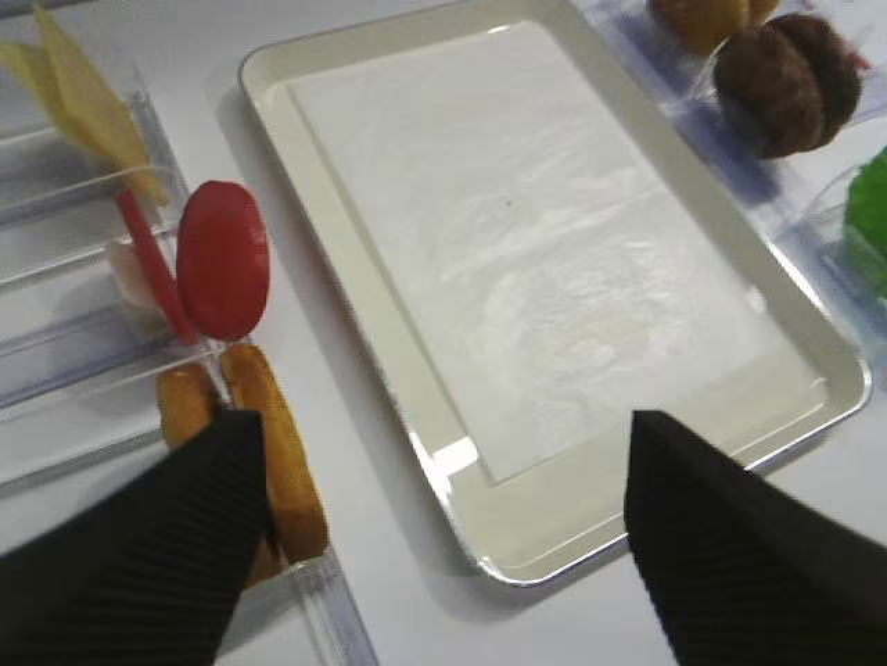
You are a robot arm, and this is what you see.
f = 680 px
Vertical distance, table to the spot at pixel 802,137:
1.9 inches
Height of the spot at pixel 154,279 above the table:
2.8 inches
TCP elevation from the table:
9.1 inches
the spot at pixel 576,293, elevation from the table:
0.0 inches
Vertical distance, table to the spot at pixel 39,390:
0.0 inches
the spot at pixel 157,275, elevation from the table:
2.8 inches
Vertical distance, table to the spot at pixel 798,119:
2.4 inches
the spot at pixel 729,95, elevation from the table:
1.1 inches
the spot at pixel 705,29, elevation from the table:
1.3 inches
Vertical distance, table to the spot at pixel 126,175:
2.2 inches
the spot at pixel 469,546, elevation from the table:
0.7 inches
